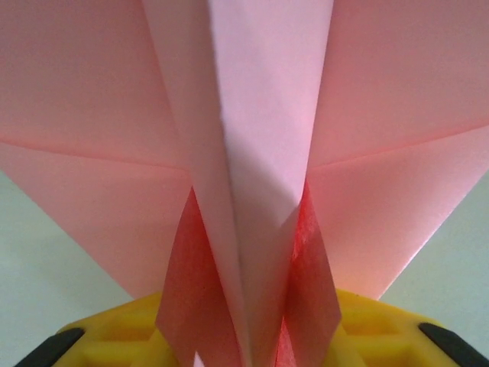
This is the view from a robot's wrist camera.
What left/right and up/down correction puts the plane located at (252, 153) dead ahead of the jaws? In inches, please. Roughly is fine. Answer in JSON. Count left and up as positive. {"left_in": 0, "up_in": 2}
